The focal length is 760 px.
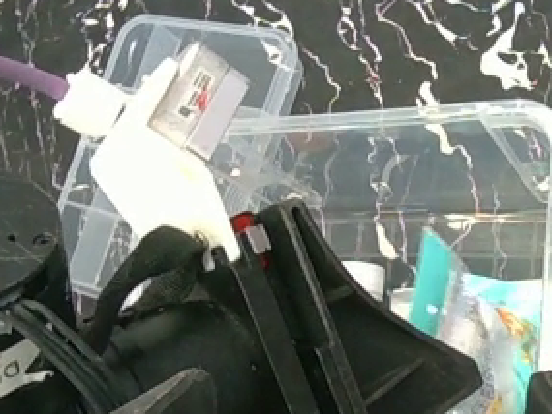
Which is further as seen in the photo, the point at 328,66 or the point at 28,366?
the point at 328,66

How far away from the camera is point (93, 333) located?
0.233 m

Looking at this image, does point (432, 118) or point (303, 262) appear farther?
point (432, 118)

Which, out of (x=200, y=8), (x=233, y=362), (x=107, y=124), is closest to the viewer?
(x=233, y=362)

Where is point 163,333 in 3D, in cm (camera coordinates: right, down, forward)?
(-3.5, 4.0, 24.5)

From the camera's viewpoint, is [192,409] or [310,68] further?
[310,68]

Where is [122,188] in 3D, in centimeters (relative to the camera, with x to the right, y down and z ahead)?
(-4.9, -0.5, 26.6)

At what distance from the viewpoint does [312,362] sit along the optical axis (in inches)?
9.89

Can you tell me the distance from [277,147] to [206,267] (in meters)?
0.155

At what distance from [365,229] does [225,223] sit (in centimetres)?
23.4

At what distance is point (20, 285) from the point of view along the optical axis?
19.3cm

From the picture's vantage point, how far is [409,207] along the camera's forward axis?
0.464 meters

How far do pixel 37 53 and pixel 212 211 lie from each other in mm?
477

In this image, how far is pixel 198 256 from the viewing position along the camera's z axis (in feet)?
0.842

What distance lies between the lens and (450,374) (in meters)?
0.290

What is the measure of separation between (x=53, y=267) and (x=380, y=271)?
0.847 feet

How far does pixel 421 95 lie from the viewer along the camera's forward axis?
19.00 inches

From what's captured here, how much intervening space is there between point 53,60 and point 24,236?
496 mm

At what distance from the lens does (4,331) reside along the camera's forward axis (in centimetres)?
19.2

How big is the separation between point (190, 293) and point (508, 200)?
0.754 feet

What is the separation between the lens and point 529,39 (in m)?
0.455

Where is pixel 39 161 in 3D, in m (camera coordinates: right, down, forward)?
(-0.182, -0.033, 0.646)

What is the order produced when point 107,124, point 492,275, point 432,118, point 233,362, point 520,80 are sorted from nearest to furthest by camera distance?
point 233,362 < point 107,124 < point 432,118 < point 492,275 < point 520,80
